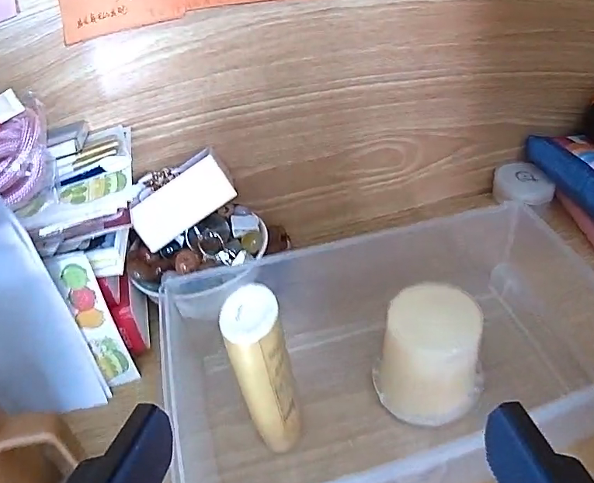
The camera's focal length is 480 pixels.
**Find the real distance, not the image one, between the spot at pixel (348,432) and the spot at pixel (155,210). Use cm. Roughly is fine. Use a full sentence.**
Measured in 3D, the distance from the spot at pixel (348,432) to the spot at pixel (155,210) is 19 centimetres.

**Find the real distance, not the image one, between the spot at pixel (29,286) and the spot at pixel (255,432). Use cm. Roughly is fine. Use a full sentence.**
Measured in 3D, the distance from the spot at pixel (29,286) to the spot at pixel (255,432) is 16 centimetres.

**Find the real distance, not the image one, between the spot at pixel (248,234) and the spot at pixel (553,89). Use cm. Roughly is fine. Use a full sentence.**
Measured in 3D, the distance from the spot at pixel (248,234) to the spot at pixel (553,89) is 34 centimetres.

